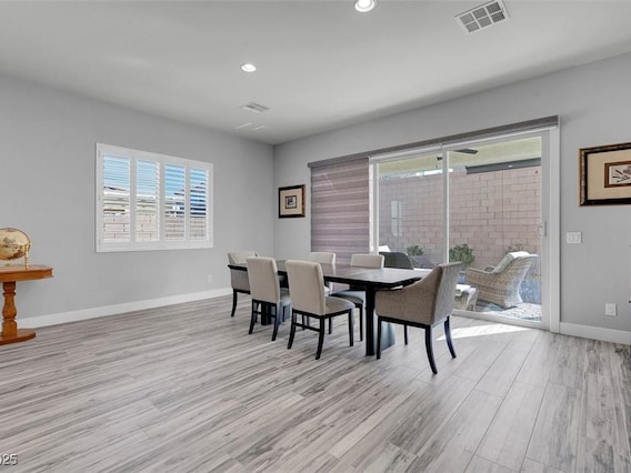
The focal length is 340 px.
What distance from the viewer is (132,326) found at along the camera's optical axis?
157 inches

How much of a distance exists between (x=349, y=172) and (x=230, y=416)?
167 inches

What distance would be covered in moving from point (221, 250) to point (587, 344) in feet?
16.6

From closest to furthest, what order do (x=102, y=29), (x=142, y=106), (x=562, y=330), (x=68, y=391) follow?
(x=68, y=391)
(x=102, y=29)
(x=562, y=330)
(x=142, y=106)

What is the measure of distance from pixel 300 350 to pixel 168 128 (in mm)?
3990

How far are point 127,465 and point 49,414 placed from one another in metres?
0.87

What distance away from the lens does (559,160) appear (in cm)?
366

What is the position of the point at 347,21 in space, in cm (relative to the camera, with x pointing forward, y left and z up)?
(274, -26, 175)

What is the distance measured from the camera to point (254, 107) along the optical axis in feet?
15.2

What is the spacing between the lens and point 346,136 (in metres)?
5.59

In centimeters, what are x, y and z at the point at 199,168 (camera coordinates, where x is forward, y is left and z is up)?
(552, 192, 113)

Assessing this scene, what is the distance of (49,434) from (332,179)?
480 cm

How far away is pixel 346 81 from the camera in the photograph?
3.85m

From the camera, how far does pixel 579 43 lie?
3098 millimetres

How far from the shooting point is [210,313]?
181 inches

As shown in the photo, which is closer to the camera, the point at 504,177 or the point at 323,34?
the point at 323,34

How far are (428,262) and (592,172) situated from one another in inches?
79.7

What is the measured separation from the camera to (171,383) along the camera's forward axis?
8.21 ft

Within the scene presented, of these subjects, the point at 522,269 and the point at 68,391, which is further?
the point at 522,269

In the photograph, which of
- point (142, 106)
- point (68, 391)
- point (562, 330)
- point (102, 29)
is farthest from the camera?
point (142, 106)

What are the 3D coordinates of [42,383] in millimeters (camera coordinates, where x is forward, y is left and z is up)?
(2487, 2045, -1103)

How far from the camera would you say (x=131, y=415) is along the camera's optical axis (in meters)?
2.06

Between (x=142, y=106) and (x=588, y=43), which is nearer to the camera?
(x=588, y=43)
